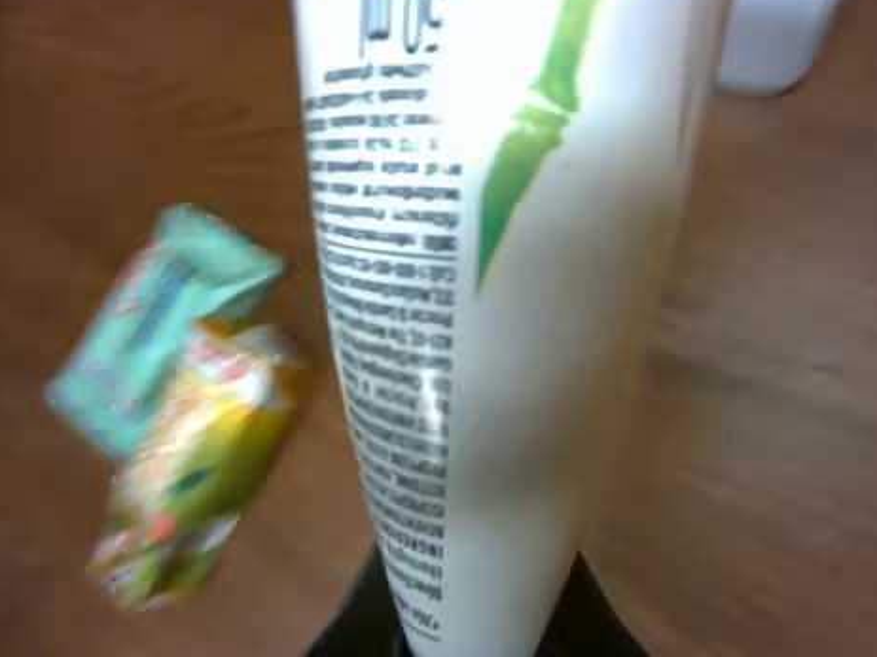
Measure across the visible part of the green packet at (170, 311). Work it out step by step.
Physical size: about 13.7 cm
Edge pixels: (82, 430), (233, 229)
Apparent size = sqrt((233 - 82)^2 + (430 - 229)^2) = 251 px
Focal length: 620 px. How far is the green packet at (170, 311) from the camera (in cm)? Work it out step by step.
Distance = focal length * physical size / apparent size = 620 * 13.7 / 251 = 33.8 cm
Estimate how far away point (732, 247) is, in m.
0.260
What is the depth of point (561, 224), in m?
0.052
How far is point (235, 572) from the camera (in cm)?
31.3
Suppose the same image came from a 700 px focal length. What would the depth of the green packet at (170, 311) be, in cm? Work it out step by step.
Distance = focal length * physical size / apparent size = 700 * 13.7 / 251 = 38.2 cm
